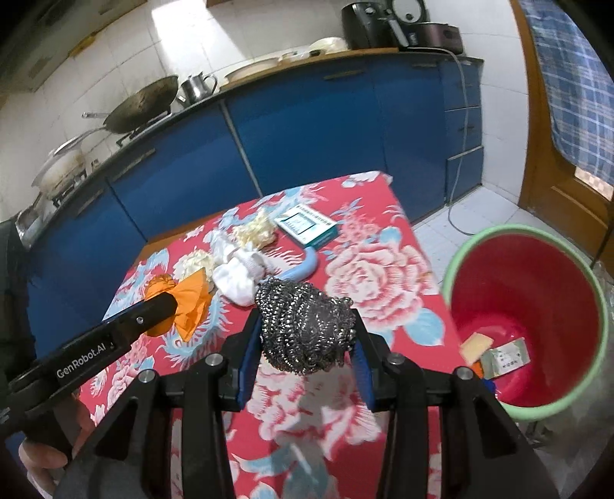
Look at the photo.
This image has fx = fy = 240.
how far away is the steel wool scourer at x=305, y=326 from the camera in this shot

9.2 cm

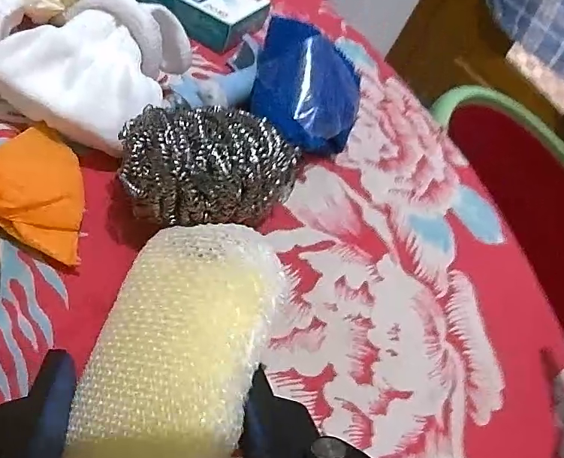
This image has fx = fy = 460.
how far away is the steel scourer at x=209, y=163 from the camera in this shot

13.1 cm

